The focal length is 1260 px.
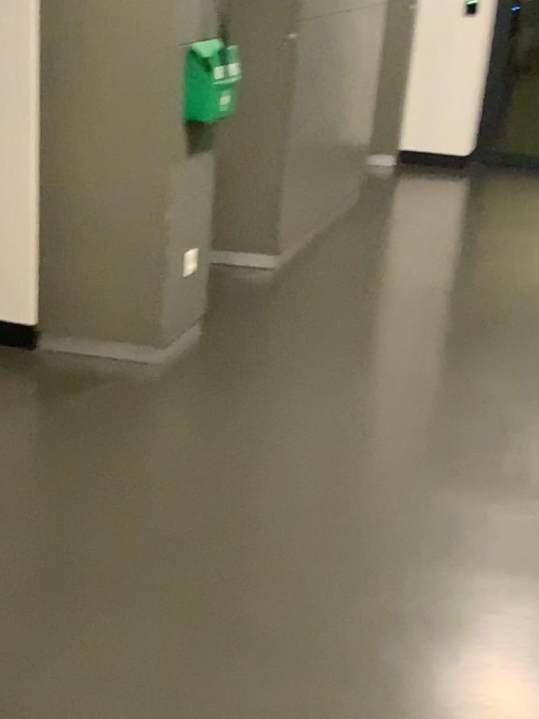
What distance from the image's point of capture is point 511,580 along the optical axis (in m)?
3.15

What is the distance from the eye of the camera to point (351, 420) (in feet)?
13.6

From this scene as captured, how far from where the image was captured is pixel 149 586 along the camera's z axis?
2.95 m

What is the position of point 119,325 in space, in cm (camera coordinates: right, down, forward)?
(-54, -12, 452)

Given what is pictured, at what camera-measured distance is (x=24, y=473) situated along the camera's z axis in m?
3.54

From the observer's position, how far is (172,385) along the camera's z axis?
4.37 metres

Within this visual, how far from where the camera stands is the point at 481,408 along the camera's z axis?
14.2 feet

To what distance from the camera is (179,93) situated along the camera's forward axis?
439cm

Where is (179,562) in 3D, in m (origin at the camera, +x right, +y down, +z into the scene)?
(-0.22, 0.50, 3.09)

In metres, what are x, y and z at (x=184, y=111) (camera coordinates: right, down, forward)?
(-0.30, -0.86, 4.50)

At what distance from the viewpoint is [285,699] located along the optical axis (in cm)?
255

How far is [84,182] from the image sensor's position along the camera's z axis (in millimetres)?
4390
